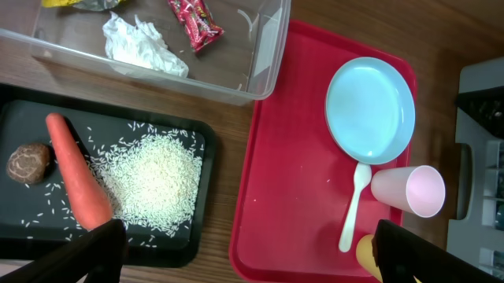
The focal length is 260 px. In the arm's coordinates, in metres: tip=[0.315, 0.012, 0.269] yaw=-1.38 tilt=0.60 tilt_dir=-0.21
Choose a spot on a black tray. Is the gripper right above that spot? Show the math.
Black tray: pixel (27, 104)
Going straight down, the gripper lands at: (200, 183)
Gap right in the picture: about -0.214 m
Gap up in the picture: about 0.096 m
Picture right, in the arm's axes = (cos(yaw), sin(yaw)) = (cos(-1.38), sin(-1.38)) = (0.190, -0.982)
Picture up, in the arm's axes = (-sin(yaw), cos(yaw)) = (0.982, 0.190)
Move = gap right * picture right + gap up * picture up = -0.214 * (0.190, -0.982) + 0.096 * (0.982, 0.190) = (0.054, 0.228) m
New position = tip + move = (0.315, 0.012) + (0.054, 0.228) = (0.369, 0.240) m
Length of the move = sqrt(0.054^2 + 0.228^2) = 0.234 m
Lined up (within 0.02 m)? 0.234 >= 0.02, so no
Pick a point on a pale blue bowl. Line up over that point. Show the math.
Pale blue bowl: pixel (370, 105)
Going straight down, the gripper lands at: (200, 183)
Gap right in the picture: about 0.293 m
Gap up in the picture: about 0.133 m
Picture right, in the arm's axes = (cos(yaw), sin(yaw)) = (cos(-1.38), sin(-1.38)) = (0.190, -0.982)
Picture up, in the arm's axes = (-sin(yaw), cos(yaw)) = (0.982, 0.190)
Move = gap right * picture right + gap up * picture up = 0.293 * (0.190, -0.982) + 0.133 * (0.982, 0.190) = (0.186, -0.262) m
New position = tip + move = (0.315, 0.012) + (0.186, -0.262) = (0.501, -0.250) m
Length of the move = sqrt(0.186^2 + (-0.262)^2) = 0.321 m
Already lined up (within 0.02 m)? 0.321 >= 0.02, so no
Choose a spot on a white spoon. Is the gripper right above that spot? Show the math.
White spoon: pixel (363, 170)
Going straight down, the gripper lands at: (200, 183)
Gap right in the picture: about 0.273 m
Gap up in the picture: about 0.020 m
Picture right, in the arm's axes = (cos(yaw), sin(yaw)) = (cos(-1.38), sin(-1.38)) = (0.190, -0.982)
Picture up, in the arm's axes = (-sin(yaw), cos(yaw)) = (0.982, 0.190)
Move = gap right * picture right + gap up * picture up = 0.273 * (0.190, -0.982) + 0.020 * (0.982, 0.190) = (0.072, -0.264) m
New position = tip + move = (0.315, 0.012) + (0.072, -0.264) = (0.387, -0.252) m
Length of the move = sqrt(0.072^2 + (-0.264)^2) = 0.274 m
Lined up (within 0.02 m)? 0.274 >= 0.02, so no
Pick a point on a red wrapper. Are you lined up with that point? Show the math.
Red wrapper: pixel (191, 11)
Going straight down, the gripper lands at: (200, 183)
Gap right in the picture: about -0.021 m
Gap up in the picture: about 0.236 m
Picture right, in the arm's axes = (cos(yaw), sin(yaw)) = (cos(-1.38), sin(-1.38)) = (0.190, -0.982)
Picture up, in the arm's axes = (-sin(yaw), cos(yaw)) = (0.982, 0.190)
Move = gap right * picture right + gap up * picture up = -0.021 * (0.190, -0.982) + 0.236 * (0.982, 0.190) = (0.228, 0.065) m
New position = tip + move = (0.315, 0.012) + (0.228, 0.065) = (0.543, 0.077) m
Length of the move = sqrt(0.228^2 + 0.065^2) = 0.237 m
Lined up (within 0.02 m)? 0.237 >= 0.02, so no
